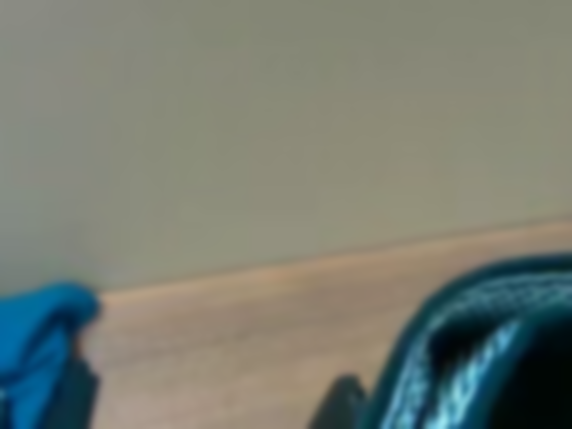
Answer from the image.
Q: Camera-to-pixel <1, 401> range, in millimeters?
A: 685 millimetres
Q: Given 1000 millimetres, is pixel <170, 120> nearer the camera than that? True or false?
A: true
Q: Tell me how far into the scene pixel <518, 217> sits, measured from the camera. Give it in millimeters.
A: 819 millimetres
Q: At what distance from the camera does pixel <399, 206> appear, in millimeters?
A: 780 millimetres
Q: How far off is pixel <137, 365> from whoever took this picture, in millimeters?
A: 735 millimetres
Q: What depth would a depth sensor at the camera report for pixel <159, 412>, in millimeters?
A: 692 millimetres
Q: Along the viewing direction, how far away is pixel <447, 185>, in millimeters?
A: 766 millimetres
